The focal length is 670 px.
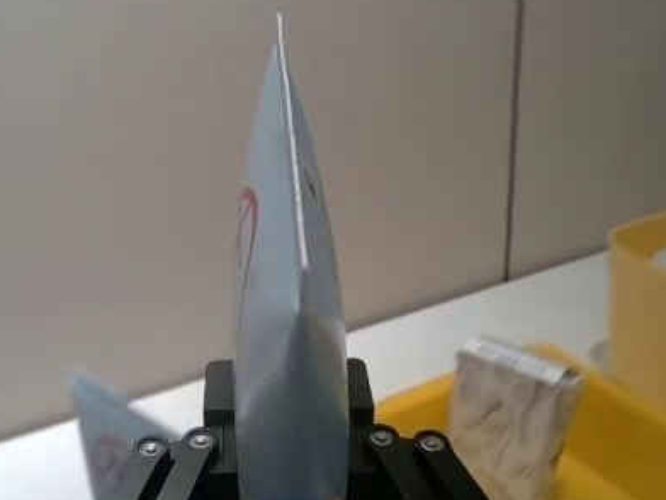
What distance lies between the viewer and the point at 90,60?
0.435 metres

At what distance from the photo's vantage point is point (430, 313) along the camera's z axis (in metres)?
0.685

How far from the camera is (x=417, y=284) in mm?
677

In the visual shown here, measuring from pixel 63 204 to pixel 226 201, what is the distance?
127 millimetres

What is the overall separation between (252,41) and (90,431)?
1.044 feet

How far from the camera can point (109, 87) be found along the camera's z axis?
44.8 centimetres

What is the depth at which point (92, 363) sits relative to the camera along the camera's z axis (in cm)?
51.0

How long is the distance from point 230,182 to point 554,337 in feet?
1.108

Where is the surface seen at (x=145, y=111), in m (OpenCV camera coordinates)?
(-0.132, -0.097, 0.467)

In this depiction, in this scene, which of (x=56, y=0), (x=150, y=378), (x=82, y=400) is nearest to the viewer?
(x=82, y=400)

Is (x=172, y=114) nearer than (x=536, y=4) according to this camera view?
Yes

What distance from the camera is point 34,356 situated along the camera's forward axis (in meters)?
0.481

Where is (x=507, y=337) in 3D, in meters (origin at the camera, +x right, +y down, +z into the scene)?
(0.162, 0.083, 0.641)

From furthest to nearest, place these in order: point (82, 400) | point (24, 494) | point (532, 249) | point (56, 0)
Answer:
point (532, 249) → point (24, 494) → point (56, 0) → point (82, 400)

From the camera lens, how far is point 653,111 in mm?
757

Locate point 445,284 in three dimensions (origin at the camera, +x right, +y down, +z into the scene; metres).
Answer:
(0.114, 0.037, 0.699)

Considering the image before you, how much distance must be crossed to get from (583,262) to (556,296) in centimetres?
9.1

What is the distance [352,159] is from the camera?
58.0 centimetres

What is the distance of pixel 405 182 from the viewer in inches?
24.45

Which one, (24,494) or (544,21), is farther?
(544,21)

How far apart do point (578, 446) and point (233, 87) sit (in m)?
0.351

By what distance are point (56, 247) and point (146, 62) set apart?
144mm

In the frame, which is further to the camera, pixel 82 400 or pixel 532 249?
pixel 532 249
